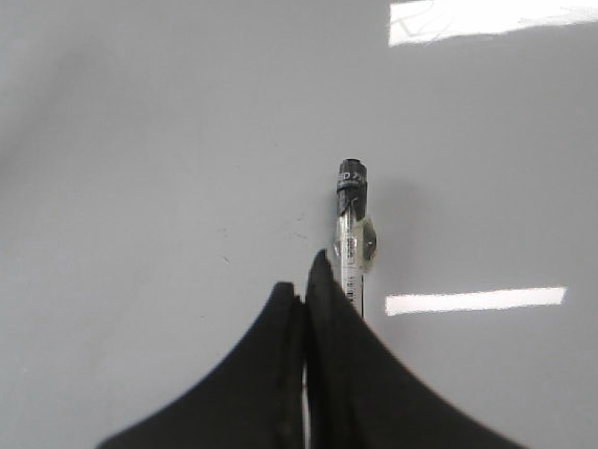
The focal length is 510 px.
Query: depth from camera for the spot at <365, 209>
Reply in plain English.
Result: The distance between the lens and the spot at <365, 209> is 35.2 cm.
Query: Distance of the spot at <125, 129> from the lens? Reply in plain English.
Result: Looking through the camera, the spot at <125, 129> is about 40.3 cm away.
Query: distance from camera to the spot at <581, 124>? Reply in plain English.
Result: The spot at <581, 124> lies at roughly 37.1 cm from the camera.
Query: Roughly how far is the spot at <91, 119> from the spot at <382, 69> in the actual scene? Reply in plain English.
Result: The direct distance between the spot at <91, 119> and the spot at <382, 69> works out to 23.1 cm.
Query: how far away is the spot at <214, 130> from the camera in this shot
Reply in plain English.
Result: Looking through the camera, the spot at <214, 130> is about 39.7 cm away.
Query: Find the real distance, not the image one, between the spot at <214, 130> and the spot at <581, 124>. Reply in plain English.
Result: The distance from the spot at <214, 130> to the spot at <581, 124> is 27.2 cm.
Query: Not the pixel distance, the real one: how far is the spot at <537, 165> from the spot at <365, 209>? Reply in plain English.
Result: The straight-line distance between the spot at <537, 165> and the spot at <365, 209> is 13.1 cm.
